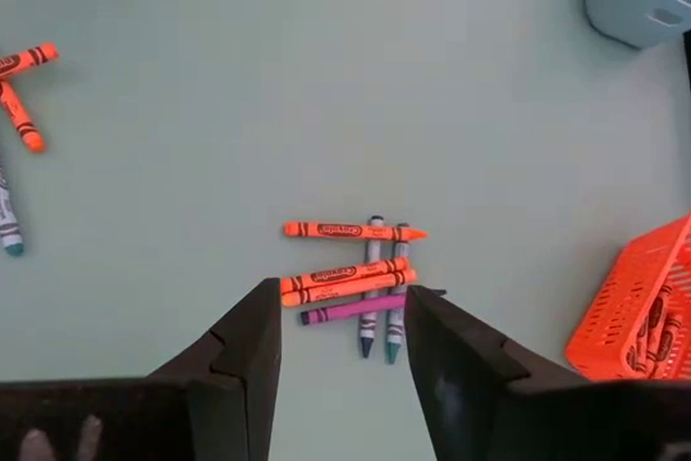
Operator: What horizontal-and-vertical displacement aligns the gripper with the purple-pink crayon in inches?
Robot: 0.1 inches left, 3.1 inches down
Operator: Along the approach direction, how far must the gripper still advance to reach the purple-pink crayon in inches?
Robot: 4.7 inches
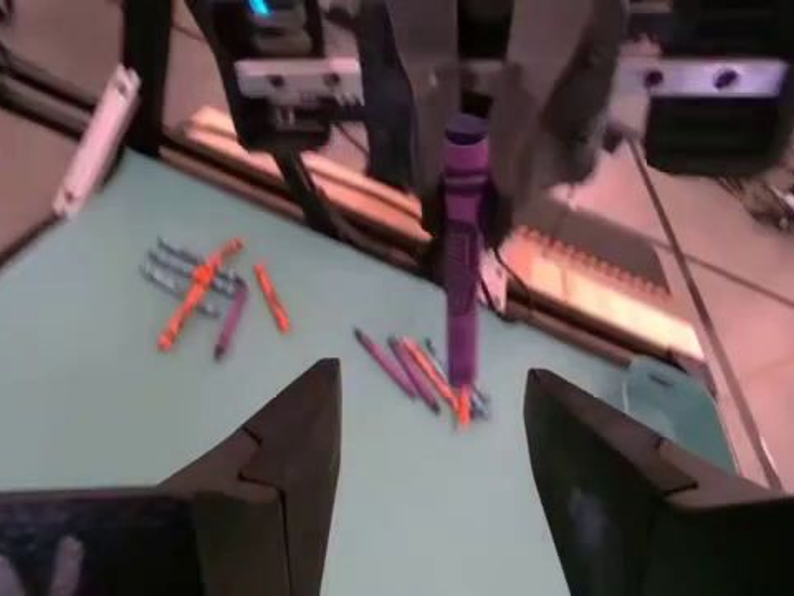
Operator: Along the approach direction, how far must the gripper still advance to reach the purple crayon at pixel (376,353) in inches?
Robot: 14.5 inches
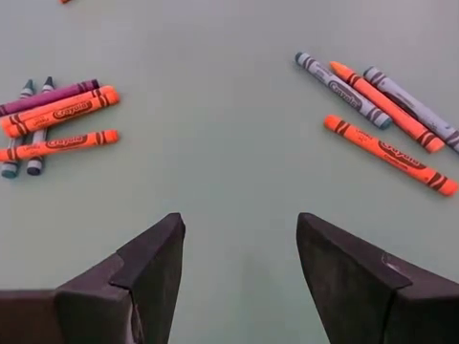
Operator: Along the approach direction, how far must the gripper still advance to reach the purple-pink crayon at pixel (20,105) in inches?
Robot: 5.5 inches
